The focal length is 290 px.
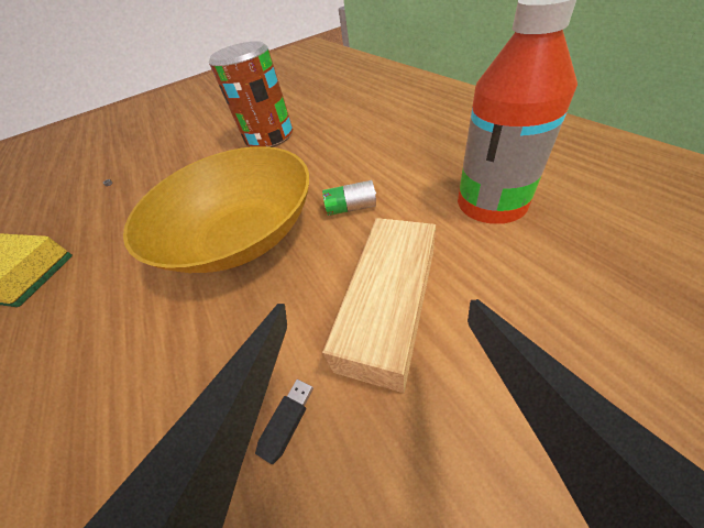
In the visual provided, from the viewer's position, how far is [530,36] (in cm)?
17.3

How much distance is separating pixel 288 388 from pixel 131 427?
106 millimetres

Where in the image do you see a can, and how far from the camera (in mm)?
(252, 92), 358 mm

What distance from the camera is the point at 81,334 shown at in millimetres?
249

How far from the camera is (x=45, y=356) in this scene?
9.43 inches

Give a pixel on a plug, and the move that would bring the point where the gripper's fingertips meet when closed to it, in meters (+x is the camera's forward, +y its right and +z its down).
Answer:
(283, 422), offset (0.039, -0.053, 0.072)

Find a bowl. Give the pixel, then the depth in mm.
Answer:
[219, 210], 325 mm

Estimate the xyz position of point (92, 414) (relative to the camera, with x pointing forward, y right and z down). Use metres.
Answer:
(0.202, -0.179, 0.104)

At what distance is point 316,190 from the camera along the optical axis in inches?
13.07

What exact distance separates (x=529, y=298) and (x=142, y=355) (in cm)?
29.3

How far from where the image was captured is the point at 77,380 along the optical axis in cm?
22.1

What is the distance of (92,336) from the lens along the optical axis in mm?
246

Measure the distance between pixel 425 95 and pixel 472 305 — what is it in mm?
429

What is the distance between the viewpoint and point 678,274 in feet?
0.668

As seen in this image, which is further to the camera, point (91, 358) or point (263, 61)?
point (263, 61)

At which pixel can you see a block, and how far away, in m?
(383, 305), 0.182 m

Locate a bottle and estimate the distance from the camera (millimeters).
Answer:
[518, 114], 189 millimeters

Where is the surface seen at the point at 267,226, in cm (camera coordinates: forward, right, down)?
(29.8, -8.6, -3.9)

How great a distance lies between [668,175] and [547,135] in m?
0.168

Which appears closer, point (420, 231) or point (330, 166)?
point (420, 231)

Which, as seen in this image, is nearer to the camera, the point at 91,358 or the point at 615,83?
the point at 91,358

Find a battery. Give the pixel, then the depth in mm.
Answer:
(349, 197), 280 mm

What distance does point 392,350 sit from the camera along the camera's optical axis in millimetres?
163
